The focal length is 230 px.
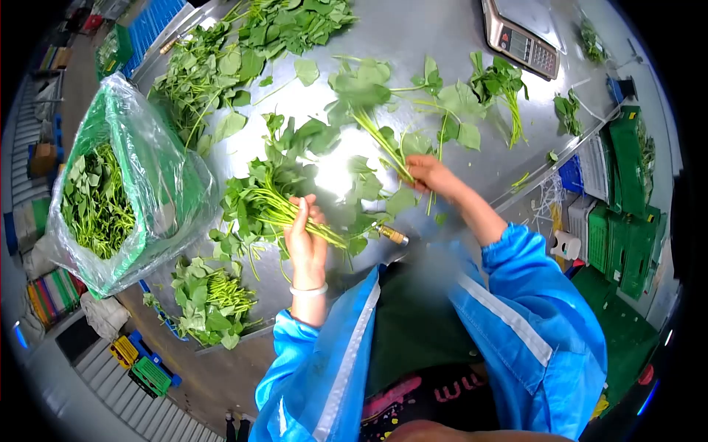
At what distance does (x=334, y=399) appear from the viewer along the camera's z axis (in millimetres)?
190

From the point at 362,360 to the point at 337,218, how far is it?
0.39 m

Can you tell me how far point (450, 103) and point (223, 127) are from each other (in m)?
0.62

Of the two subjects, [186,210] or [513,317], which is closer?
[513,317]

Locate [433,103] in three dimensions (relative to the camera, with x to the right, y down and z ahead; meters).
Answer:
(0.242, -0.325, 0.494)

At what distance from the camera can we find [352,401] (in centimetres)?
18.4

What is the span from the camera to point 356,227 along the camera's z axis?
57.7 cm

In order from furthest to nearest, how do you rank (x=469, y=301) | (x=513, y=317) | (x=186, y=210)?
(x=186, y=210), (x=469, y=301), (x=513, y=317)

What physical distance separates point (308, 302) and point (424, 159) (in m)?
0.33

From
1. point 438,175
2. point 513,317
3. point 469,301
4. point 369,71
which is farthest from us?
point 369,71

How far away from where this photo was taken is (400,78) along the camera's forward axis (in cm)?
47.9

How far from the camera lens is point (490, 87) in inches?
15.22

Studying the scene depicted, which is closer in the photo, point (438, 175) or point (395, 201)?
point (438, 175)

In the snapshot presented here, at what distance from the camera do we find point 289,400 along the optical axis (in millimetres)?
220

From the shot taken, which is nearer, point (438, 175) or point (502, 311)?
point (502, 311)

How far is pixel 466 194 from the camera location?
1.126 feet

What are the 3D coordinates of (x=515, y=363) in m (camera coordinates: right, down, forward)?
(0.155, 0.122, 0.128)

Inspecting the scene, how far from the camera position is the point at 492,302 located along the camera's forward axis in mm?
194

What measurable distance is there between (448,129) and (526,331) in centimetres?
51.8

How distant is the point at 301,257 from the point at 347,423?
0.27 meters

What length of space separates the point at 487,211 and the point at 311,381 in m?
0.38

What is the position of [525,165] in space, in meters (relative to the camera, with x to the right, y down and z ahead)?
(0.566, -0.192, 0.506)

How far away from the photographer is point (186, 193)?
44.5cm
